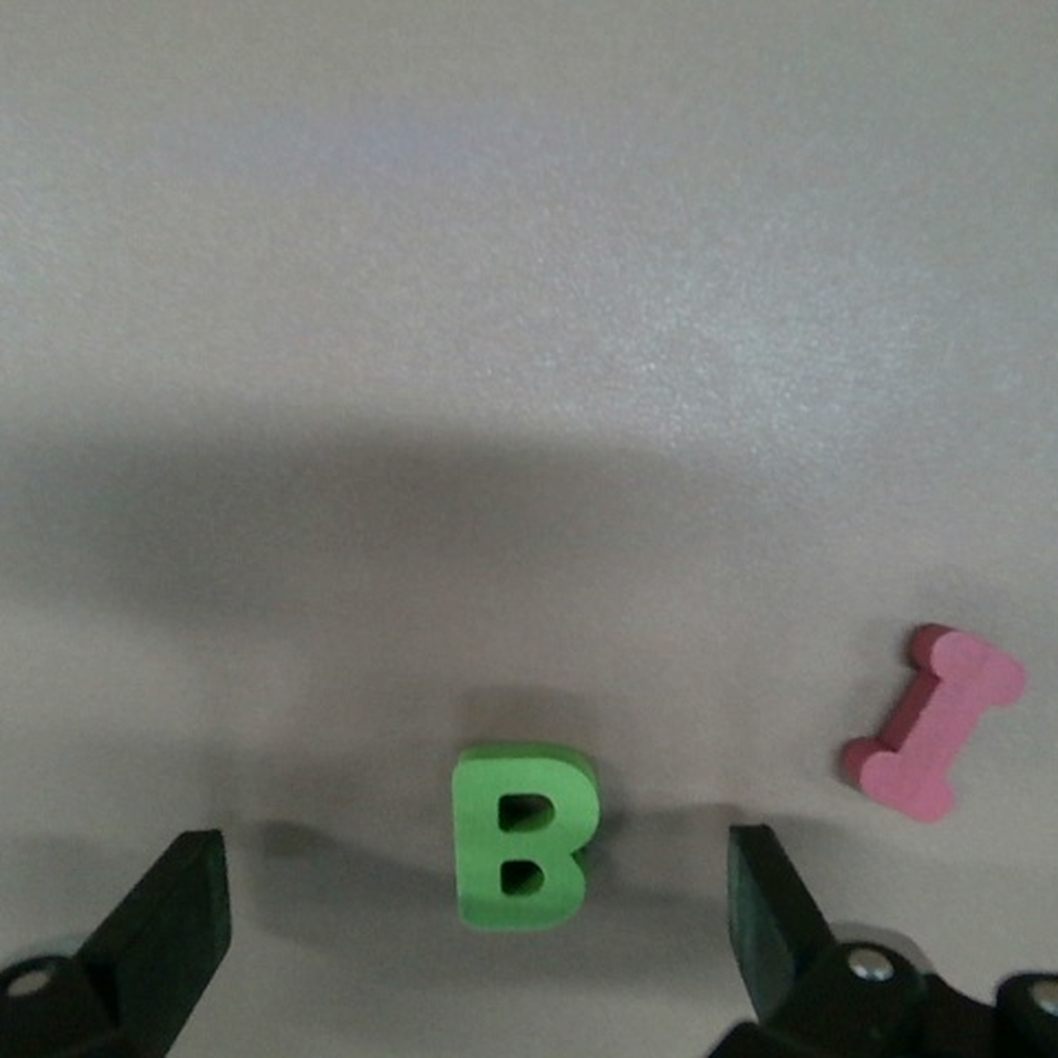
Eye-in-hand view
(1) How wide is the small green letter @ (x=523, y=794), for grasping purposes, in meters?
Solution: 0.023 m
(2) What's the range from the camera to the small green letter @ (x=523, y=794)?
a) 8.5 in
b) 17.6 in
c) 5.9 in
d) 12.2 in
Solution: c
